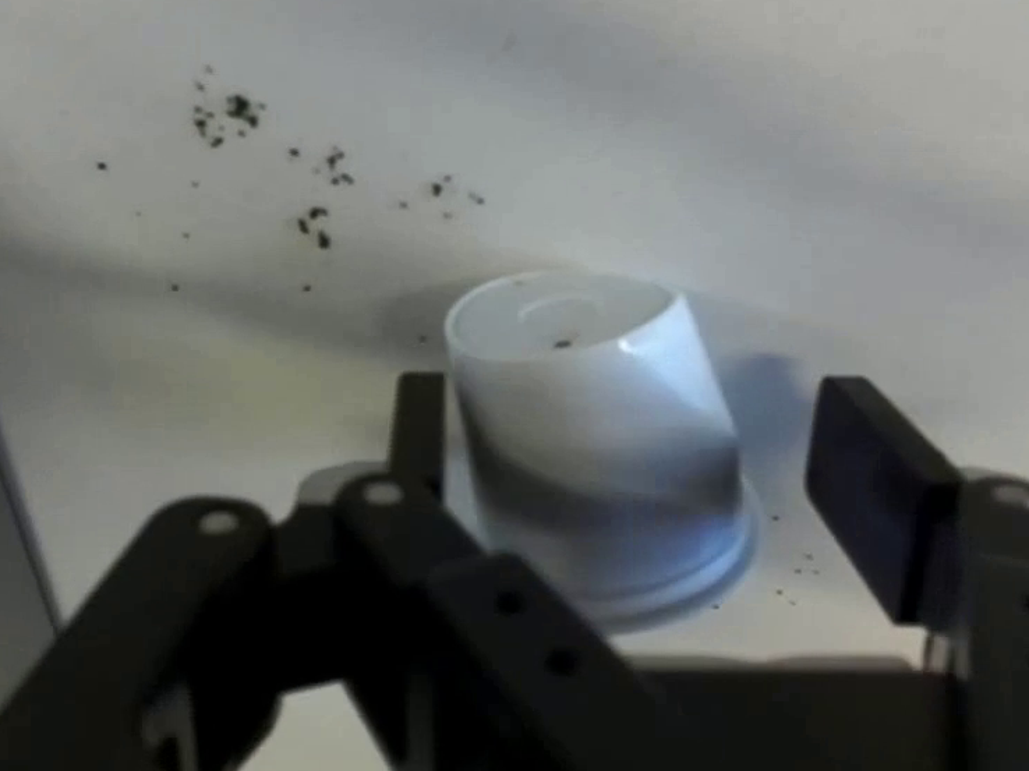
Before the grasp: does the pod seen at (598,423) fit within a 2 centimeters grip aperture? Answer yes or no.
no
